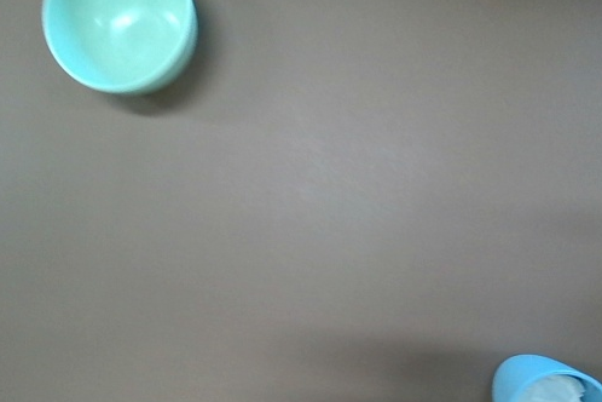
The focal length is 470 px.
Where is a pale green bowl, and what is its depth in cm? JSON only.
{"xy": [117, 12], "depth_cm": 44.5}
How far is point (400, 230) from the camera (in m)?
0.435
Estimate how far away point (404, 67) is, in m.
0.435
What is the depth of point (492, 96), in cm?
42.7
